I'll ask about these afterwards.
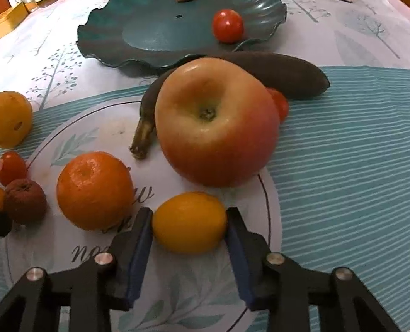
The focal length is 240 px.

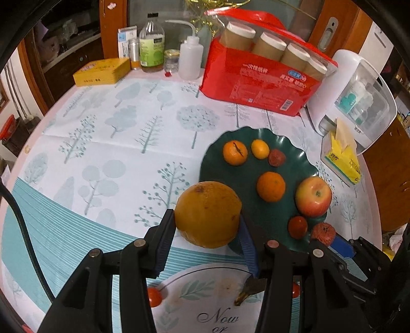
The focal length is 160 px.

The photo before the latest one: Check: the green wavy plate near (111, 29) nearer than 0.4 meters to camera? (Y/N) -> Y
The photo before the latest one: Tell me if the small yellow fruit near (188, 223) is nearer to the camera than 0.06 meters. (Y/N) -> N
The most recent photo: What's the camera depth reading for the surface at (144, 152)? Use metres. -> That's 0.250 meters.
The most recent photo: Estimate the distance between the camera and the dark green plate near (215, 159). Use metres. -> Somewhere near 0.244 meters.
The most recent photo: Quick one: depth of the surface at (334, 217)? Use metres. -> It's about 0.244 meters away.
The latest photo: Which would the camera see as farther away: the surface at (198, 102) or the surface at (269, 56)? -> The farther one is the surface at (198, 102).
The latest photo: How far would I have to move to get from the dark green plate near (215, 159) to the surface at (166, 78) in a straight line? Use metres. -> Close to 0.301 meters.
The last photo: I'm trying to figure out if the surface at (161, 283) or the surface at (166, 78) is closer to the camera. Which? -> Looks like the surface at (161, 283).
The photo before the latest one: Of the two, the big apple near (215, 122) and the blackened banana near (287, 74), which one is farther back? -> The blackened banana, it's more distant.
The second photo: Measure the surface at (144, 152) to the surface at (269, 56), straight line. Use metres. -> Roughly 0.300 meters.
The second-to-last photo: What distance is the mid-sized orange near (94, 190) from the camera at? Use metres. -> 0.108 meters, roughly.
